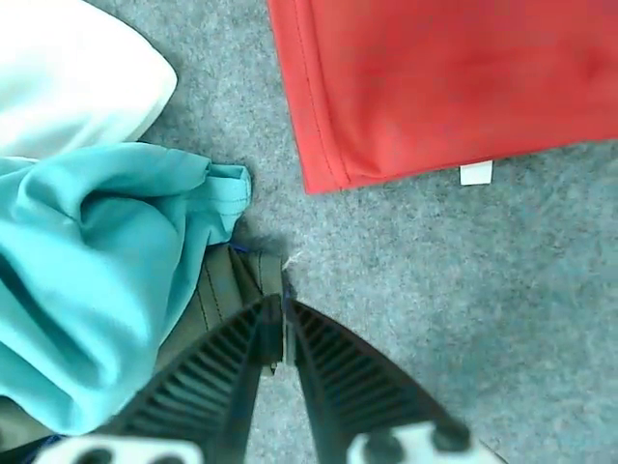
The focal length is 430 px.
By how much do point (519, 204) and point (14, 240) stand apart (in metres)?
0.21

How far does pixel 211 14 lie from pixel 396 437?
0.630 feet

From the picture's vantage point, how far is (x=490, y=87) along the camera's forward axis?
196mm

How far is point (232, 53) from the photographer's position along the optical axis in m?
0.20

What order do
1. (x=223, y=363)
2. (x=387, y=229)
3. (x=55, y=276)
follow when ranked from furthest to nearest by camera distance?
1. (x=387, y=229)
2. (x=55, y=276)
3. (x=223, y=363)

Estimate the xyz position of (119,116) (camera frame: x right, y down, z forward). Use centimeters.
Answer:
(-8.7, -5.4, 20.2)

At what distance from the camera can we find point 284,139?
21.3cm

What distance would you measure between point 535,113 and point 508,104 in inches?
0.52

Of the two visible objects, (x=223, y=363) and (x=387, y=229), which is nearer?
(x=223, y=363)

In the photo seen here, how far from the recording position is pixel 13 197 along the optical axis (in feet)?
0.51

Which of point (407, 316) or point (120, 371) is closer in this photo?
point (120, 371)

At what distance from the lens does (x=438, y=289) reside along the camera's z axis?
0.759 feet

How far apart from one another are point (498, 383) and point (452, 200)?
0.11 m

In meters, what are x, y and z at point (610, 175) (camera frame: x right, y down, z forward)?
(0.147, -0.028, 0.212)

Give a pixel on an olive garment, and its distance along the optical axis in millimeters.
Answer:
[221, 290], 199 millimeters

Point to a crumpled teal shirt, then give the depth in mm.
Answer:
(97, 271), 143 mm

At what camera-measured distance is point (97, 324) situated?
14.3 centimetres

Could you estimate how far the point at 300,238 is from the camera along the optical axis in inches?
8.91

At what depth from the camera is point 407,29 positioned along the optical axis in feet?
0.63

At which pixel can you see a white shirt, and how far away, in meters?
(67,77), 0.199 meters

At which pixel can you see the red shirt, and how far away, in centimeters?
(435, 87), 19.6 centimeters
